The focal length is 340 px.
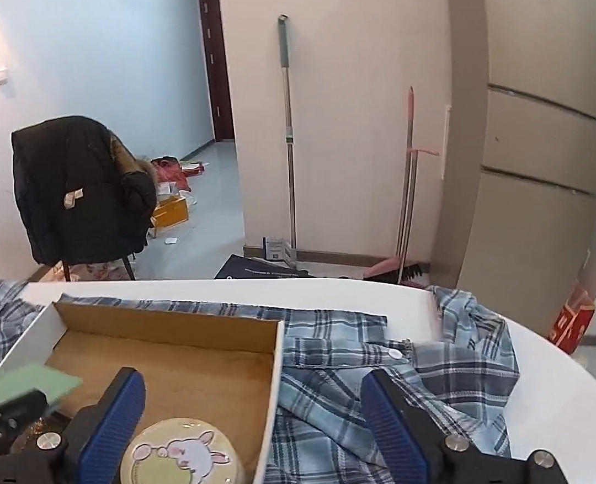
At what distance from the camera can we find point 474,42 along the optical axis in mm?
845

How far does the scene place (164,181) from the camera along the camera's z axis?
233.4 cm

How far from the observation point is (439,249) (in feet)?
4.697

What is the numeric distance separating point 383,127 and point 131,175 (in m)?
1.059

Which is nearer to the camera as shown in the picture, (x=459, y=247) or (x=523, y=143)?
(x=523, y=143)

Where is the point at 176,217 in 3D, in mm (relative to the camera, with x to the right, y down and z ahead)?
(-806, -178, 2165)

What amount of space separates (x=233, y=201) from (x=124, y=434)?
2.513m

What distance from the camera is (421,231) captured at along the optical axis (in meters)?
1.549

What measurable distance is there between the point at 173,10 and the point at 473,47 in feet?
10.825

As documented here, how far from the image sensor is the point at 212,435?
0.168 metres

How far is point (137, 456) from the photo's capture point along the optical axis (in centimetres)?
14.9

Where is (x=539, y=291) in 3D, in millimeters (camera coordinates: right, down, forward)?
(924, 150, 1037)

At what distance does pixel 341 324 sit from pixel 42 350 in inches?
11.79

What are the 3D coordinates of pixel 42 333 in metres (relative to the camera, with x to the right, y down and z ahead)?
(-0.249, 0.084, 0.255)

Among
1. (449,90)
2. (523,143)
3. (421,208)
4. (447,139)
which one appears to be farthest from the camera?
(421,208)

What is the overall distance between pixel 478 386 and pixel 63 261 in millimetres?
1634

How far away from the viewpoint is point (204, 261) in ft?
5.931

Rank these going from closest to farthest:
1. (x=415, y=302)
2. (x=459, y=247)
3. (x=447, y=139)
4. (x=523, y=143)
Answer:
(x=415, y=302), (x=523, y=143), (x=459, y=247), (x=447, y=139)

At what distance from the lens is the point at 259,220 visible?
1.682 m

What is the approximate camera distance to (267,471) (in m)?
0.189

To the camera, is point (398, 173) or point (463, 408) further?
point (398, 173)

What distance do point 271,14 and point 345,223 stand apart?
101.3 centimetres

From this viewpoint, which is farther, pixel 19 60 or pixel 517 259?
pixel 19 60
